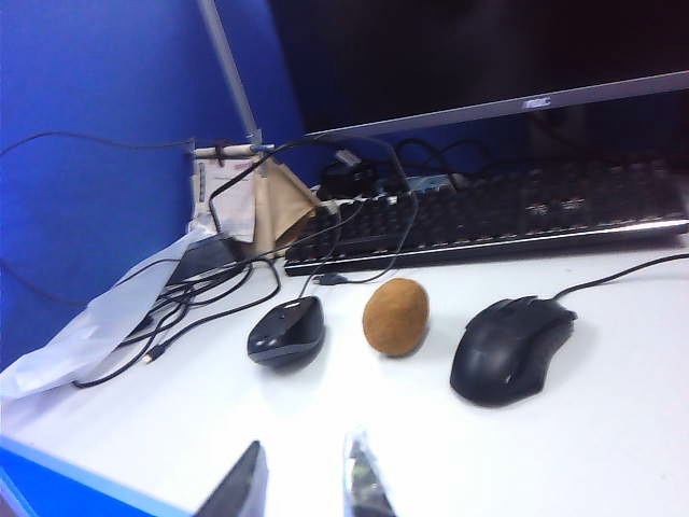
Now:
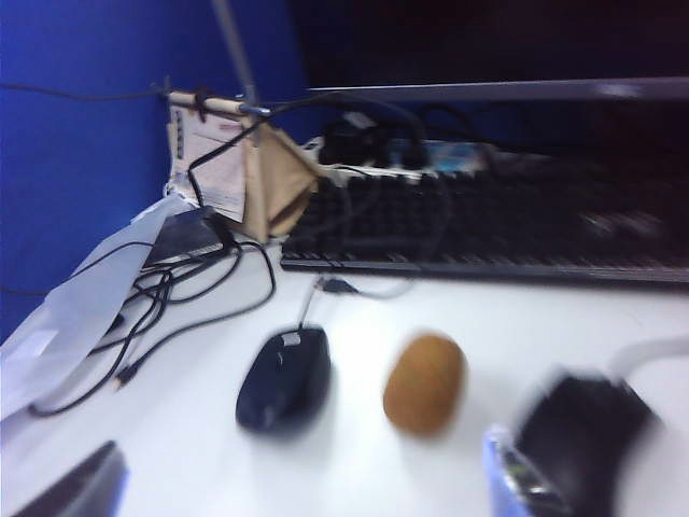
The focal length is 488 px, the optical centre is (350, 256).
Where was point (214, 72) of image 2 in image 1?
[230, 138]
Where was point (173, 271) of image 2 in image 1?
[195, 286]
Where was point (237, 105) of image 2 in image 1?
[248, 146]
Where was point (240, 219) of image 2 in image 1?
[251, 240]
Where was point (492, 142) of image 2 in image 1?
[459, 173]
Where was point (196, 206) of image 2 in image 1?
[215, 234]
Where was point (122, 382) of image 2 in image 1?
[152, 358]
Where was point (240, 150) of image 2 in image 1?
[251, 183]
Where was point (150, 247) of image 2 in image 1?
[175, 262]
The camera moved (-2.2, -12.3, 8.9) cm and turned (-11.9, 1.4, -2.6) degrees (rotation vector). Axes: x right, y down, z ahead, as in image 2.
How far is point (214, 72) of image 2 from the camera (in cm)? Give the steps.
Match in image 1: (230, 138)
Lens distortion: small
Without the rotation = (230, 138) rotated by (11.9, -1.4, 2.6) degrees = (216, 16)
Shift in y = 16 - 72 = -56 px
Pixels from centre = 16 - 256 = -240 px
Depth = (focal length · move down - pixels from centre · move ahead) / shift = (488 · (-12.3) - (-240) · 8.9) / (-56) = (-6002.4 - (-2136)) / (-56) = -3866.4 / (-56) = 69.0 cm
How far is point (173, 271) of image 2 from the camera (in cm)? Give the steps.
Match in image 1: (195, 286)
Lens distortion: small
Without the rotation = (195, 286) rotated by (11.9, -1.4, 2.6) degrees = (181, 176)
Shift in y = 176 - 271 = -95 px
Pixels from centre = 176 - 256 = -80 px
Depth = (focal length · move down - pixels from centre · move ahead) / shift = (488 · (-12.3) - (-80) · 8.9) / (-95) = (-6002.4 - (-712)) / (-95) = -5290.4 / (-95) = 55.7 cm
